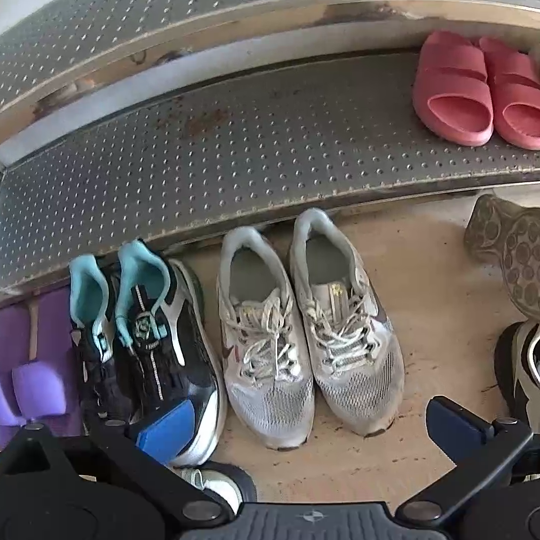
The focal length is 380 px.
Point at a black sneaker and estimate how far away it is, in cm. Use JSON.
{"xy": [106, 392], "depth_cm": 36.7}
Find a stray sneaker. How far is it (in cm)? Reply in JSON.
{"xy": [359, 369], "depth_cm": 38.1}
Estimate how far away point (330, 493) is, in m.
0.38
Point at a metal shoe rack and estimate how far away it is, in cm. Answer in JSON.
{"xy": [288, 58], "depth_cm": 51.9}
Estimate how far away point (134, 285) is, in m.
0.39
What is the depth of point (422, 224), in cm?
47.1
